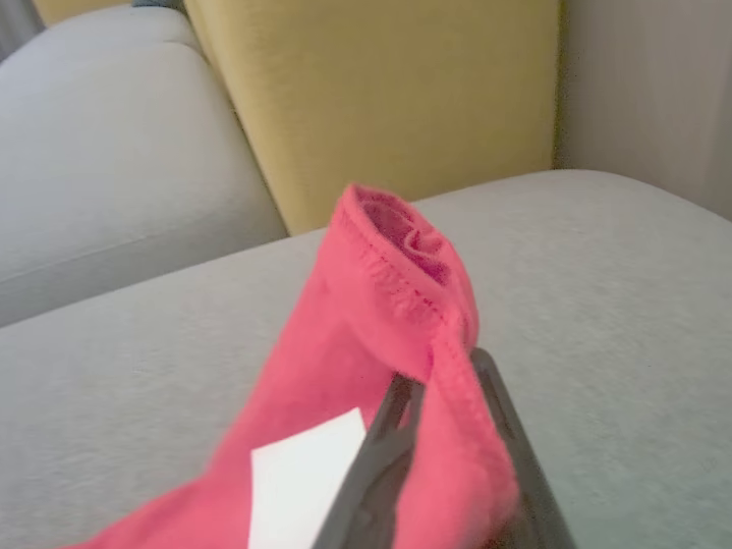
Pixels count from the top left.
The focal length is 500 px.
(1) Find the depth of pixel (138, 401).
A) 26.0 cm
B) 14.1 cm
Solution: A
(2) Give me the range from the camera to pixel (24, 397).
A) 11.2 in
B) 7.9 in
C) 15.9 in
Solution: A
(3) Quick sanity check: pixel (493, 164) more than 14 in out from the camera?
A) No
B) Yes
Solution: B
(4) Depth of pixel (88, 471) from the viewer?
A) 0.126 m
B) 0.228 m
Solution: B
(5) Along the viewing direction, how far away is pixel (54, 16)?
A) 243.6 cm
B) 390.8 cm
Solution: A
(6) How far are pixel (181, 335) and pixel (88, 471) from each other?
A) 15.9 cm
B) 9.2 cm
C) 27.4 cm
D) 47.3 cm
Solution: B
